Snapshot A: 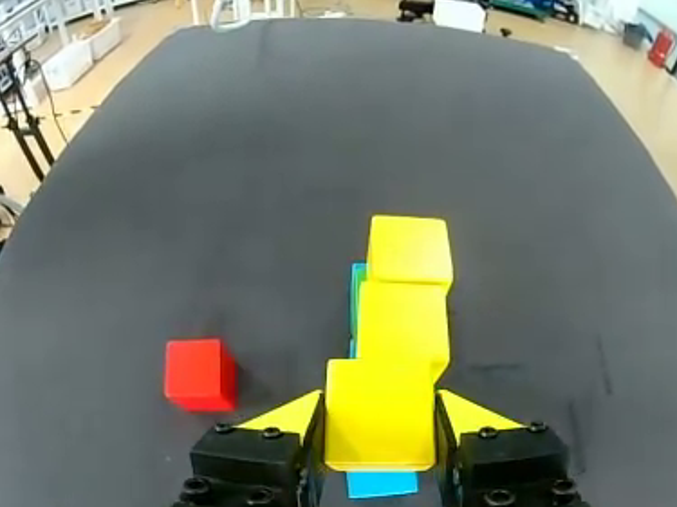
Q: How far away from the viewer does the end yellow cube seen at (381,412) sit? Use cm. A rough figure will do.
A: 10 cm
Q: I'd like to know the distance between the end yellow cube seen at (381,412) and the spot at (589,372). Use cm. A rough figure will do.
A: 17 cm
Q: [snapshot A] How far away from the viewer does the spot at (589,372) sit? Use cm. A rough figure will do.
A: 19 cm
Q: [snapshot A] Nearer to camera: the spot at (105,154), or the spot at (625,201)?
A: the spot at (625,201)
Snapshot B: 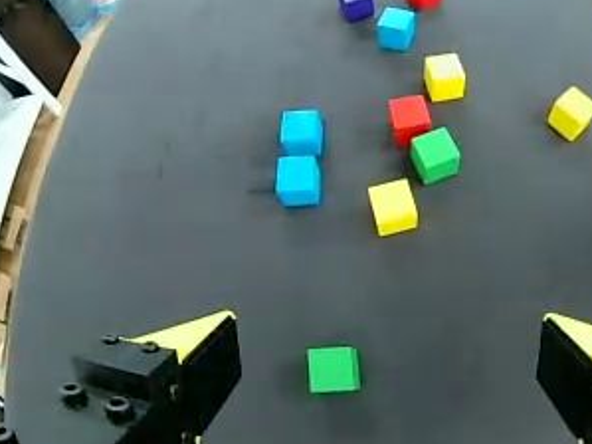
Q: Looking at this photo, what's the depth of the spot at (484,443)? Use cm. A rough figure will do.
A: 25 cm
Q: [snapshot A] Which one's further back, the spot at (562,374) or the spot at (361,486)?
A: the spot at (562,374)
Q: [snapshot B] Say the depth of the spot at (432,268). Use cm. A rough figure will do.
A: 31 cm
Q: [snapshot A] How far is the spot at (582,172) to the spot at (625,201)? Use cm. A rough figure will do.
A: 5 cm
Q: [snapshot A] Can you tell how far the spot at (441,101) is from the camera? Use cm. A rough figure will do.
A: 37 cm
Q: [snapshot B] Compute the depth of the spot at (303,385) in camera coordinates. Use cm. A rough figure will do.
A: 30 cm
